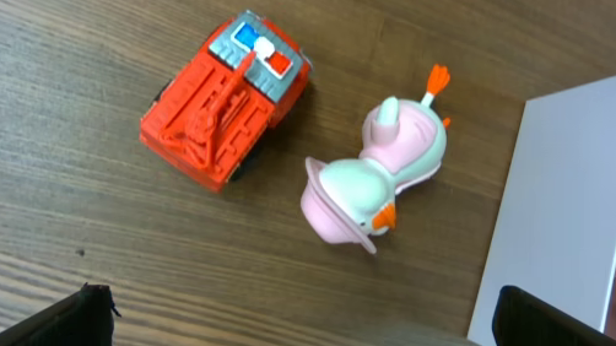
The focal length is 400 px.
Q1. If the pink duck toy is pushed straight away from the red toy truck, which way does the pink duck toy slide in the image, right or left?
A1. Right

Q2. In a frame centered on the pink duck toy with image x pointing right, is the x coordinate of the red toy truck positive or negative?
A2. Negative

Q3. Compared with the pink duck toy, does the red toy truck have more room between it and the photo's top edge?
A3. No

